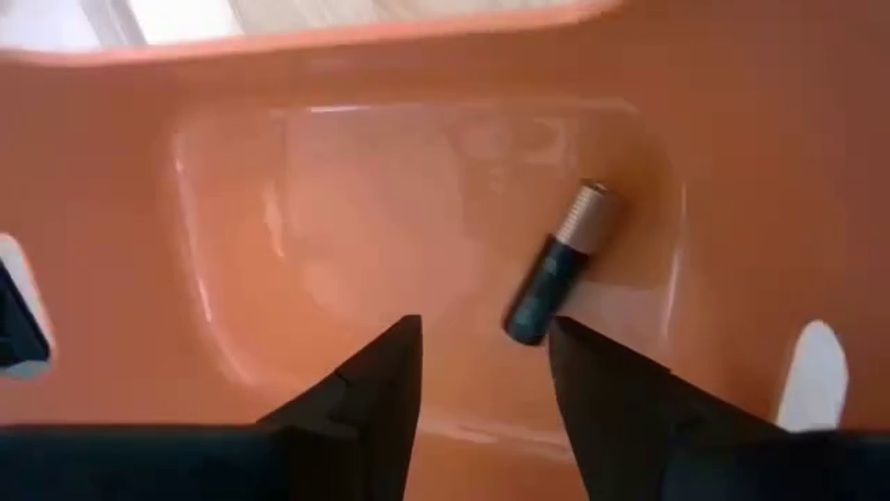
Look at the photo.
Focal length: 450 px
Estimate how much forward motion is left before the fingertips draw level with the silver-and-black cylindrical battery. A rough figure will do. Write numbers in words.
Two centimetres.
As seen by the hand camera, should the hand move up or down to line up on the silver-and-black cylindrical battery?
Up.
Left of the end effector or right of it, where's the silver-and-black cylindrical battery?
Right.
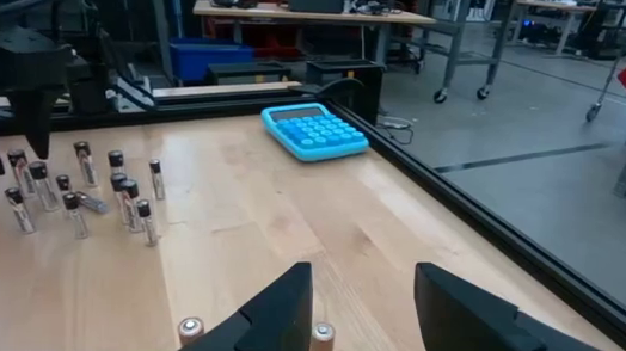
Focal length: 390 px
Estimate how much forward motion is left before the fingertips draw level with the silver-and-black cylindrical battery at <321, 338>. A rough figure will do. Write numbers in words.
Eight centimetres.
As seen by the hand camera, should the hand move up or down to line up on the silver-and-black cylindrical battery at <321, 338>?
Down.
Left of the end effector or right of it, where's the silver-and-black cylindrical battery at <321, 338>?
Left.
